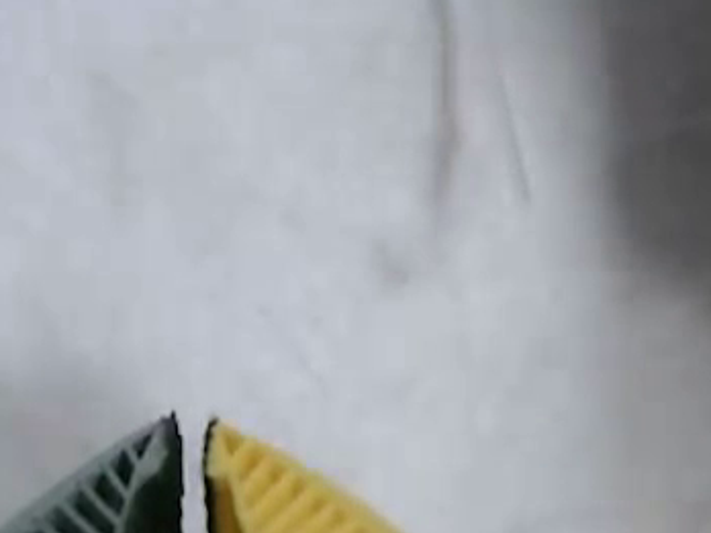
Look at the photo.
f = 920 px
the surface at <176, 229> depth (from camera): 6.5in
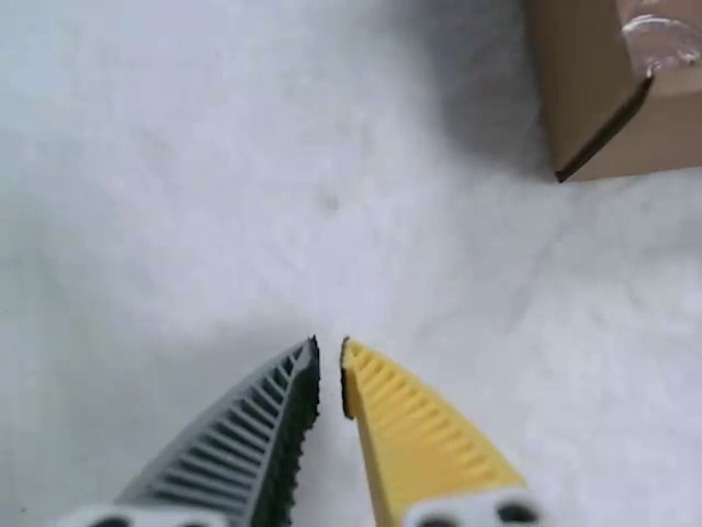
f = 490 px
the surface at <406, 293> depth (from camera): 5.9in
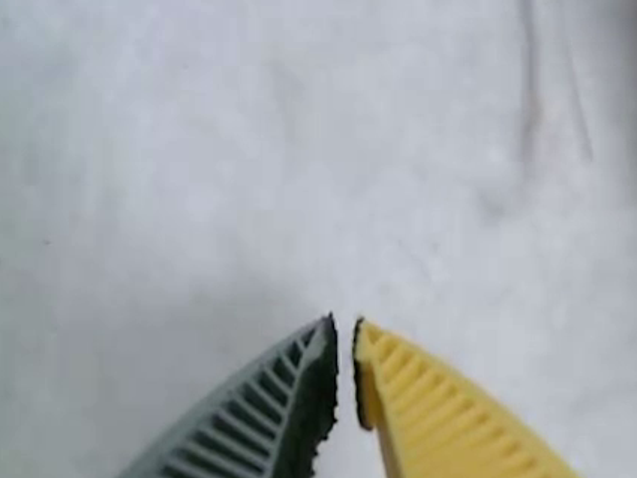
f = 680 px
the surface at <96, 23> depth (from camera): 7.2in
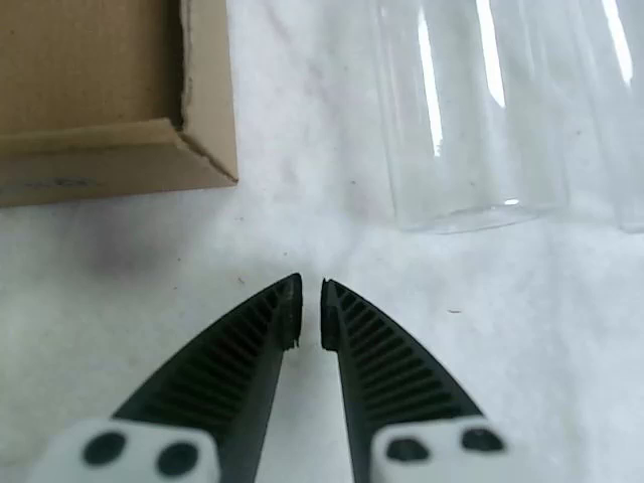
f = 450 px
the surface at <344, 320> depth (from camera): 4.8in
